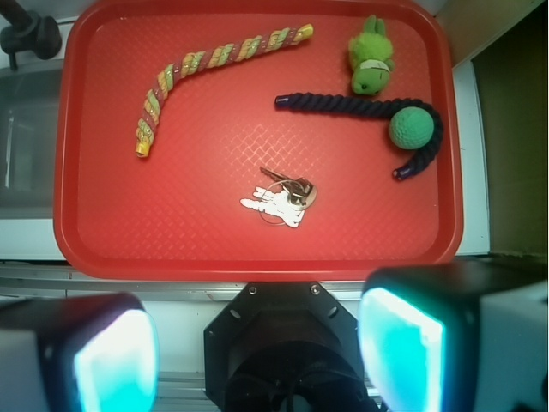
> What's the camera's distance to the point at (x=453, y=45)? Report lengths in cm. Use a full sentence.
The range from the camera to the point at (x=453, y=45) is 28.4 centimeters.
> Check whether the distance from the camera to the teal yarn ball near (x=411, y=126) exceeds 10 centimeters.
yes
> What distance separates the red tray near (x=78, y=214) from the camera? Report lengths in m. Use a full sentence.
The distance from the camera to the red tray near (x=78, y=214) is 0.283 meters.
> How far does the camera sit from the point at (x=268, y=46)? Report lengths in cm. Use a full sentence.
The camera sees the point at (x=268, y=46) at a depth of 28.8 centimeters.
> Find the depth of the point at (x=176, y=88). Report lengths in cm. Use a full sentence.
The distance between the lens and the point at (x=176, y=88) is 29.2 centimeters.
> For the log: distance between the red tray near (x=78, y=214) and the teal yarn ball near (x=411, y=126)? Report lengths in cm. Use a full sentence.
Between the red tray near (x=78, y=214) and the teal yarn ball near (x=411, y=126), the distance is 34.1 centimeters.
